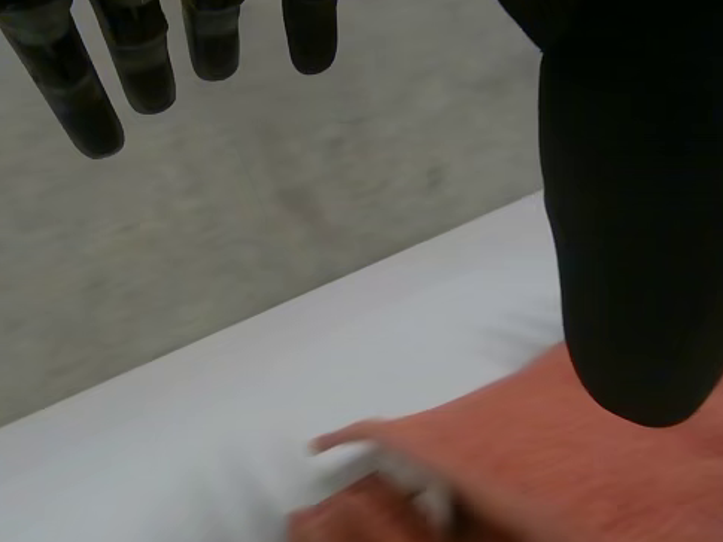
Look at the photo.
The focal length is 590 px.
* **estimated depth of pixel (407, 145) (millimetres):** 728
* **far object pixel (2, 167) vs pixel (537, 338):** pixel (2, 167)
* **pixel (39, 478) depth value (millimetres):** 425
